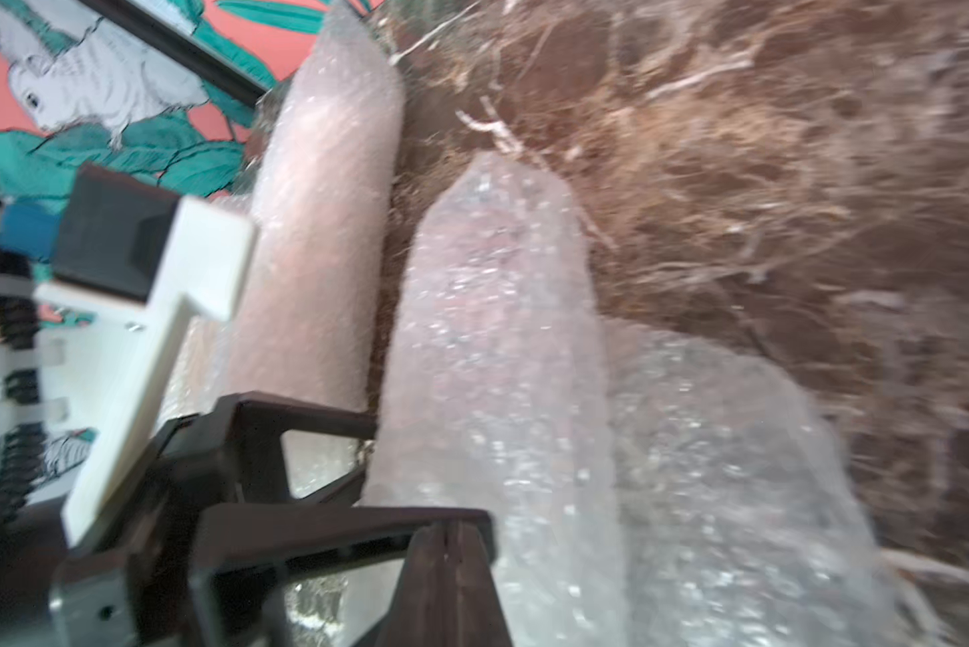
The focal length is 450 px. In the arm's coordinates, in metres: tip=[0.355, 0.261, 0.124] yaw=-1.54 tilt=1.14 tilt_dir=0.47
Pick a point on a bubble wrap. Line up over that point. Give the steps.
Bubble wrap: pixel (758, 586)
Going straight down, the gripper lands at: (563, 553)
Error right in the picture ≈ 0.035 m
Error up in the picture ≈ -0.008 m
Picture right, in the arm's axes = (cos(yaw), sin(yaw)) = (cos(-1.54), sin(-1.54)) = (0.031, -1.000)
Picture up, in the arm's axes = (-sin(yaw), cos(yaw)) = (1.000, 0.031)
Move = error right × picture right + error up × picture up = 0.035 × (0.031, -1.000) + (-0.008) × (1.000, 0.031) = (-0.007, -0.035) m
New position = tip + move = (0.355, 0.261) + (-0.007, -0.035) = (0.348, 0.226) m
Length of the move = √((-0.007)² + (-0.035)²) = 0.036 m
Lined up before the move (within 0.02 m)? 0.036 ≥ 0.02, so no
